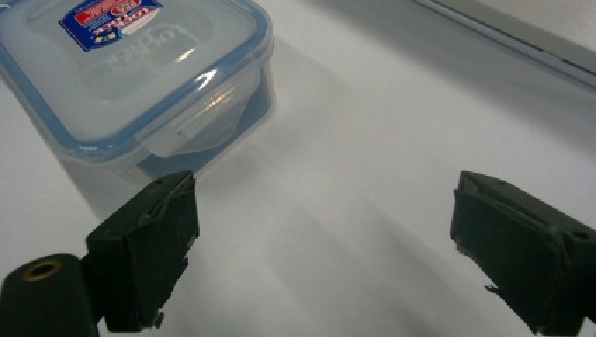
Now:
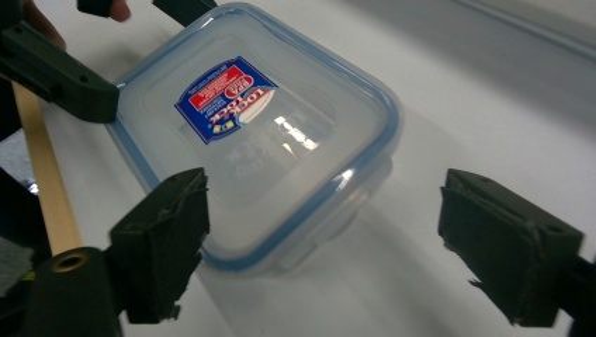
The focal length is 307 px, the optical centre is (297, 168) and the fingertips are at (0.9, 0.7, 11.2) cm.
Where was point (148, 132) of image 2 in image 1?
[26, 45]
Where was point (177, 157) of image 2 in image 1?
[55, 64]
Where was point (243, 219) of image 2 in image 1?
[117, 110]
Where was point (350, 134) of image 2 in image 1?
[222, 41]
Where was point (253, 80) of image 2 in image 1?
[141, 1]
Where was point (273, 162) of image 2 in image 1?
[148, 64]
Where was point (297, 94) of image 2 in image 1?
[180, 12]
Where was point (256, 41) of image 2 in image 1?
out of view
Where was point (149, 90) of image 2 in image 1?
[34, 10]
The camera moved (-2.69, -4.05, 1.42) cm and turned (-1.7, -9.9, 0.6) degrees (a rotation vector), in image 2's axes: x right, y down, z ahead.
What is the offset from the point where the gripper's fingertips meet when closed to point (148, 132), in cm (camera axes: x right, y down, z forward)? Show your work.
Match in image 1: (26, 45)
Lens distortion: small
Corrected for the turn = (26, 45) rotated by (1.7, 9.9, -0.6) degrees = (105, 52)
Shift in y = 52 − 132 = -80 px
Pixels from centre = 52 − 168 = -116 px
Depth = (focal length × move down − pixels from centre × move ahead) ÷ shift = (307 × (-4.05) − (-116) × 1.42) ÷ (-80) = (-1243.35 − (-164.72)) ÷ (-80) = -1078.63 ÷ (-80) = 13.5 cm
Right of the camera = (x − centre x) × depth ÷ focal length = (148 − 297) × 13.5 ÷ 307 = -6.6 cm
Down from the camera = (y − centre y) × depth ÷ focal length = (132 − 168) × 13.5 ÷ 307 = -1.6 cm
From the fingertips = (right, down, depth) − fingertips = (-6.6, -1.6, 13.5) − (0.9, 0.7, 11.2) = (-7.5, -2.3, 2.3) cm
Between the fingers? no
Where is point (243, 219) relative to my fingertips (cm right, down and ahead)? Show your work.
Match in image 1: (117, 110)
Lens distortion: small
Corrected for the turn = (117, 110) rotated by (1.7, 9.9, -0.6) degrees = (181, 107)
Shift in y = 107 − 219 = -112 px
Pixels from centre = 107 − 168 = -61 px
Depth = (focal length × move down − pixels from centre × move ahead) ÷ shift = (307 × (-4.05) − (-61) × 1.42) ÷ (-112) = (-1243.35 − (-86.62)) ÷ (-112) = -1156.73 ÷ (-112) = 10.3 cm
Right of the camera = (x − centre x) × depth ÷ focal length = (243 − 297) × 10.3 ÷ 307 = -1.8 cm
Down from the camera = (y − centre y) × depth ÷ focal length = (219 − 168) × 10.3 ÷ 307 = 1.7 cm
From the fingertips = (right, down, depth) − fingertips = (-1.8, 1.7, 10.3) − (0.9, 0.7, 11.2) = (-2.7, 1.0, -0.9) cm
Between the fingers? maybe
